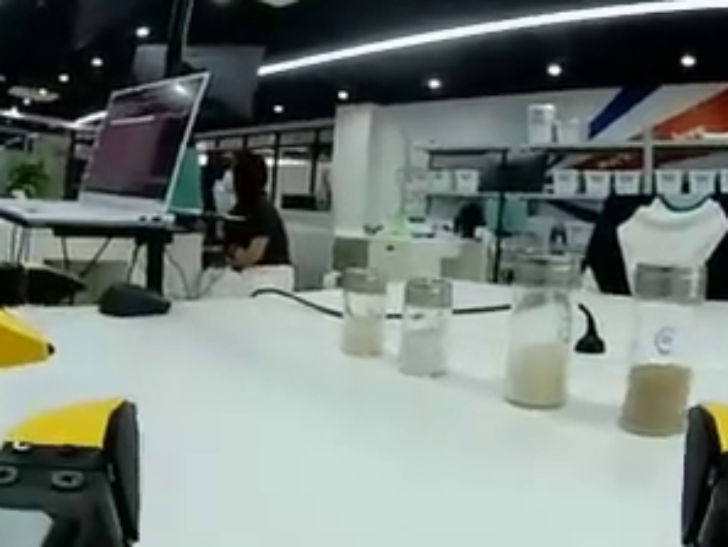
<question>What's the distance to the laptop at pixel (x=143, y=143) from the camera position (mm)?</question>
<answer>825 mm</answer>
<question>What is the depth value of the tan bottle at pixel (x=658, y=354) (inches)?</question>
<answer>12.1 in</answer>
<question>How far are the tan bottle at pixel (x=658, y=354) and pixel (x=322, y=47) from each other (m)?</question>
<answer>5.280 m</answer>
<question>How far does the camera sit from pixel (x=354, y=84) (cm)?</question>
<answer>591.4 cm</answer>
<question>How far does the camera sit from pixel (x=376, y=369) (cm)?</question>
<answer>49.5 cm</answer>
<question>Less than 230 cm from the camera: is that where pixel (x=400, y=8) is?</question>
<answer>no</answer>
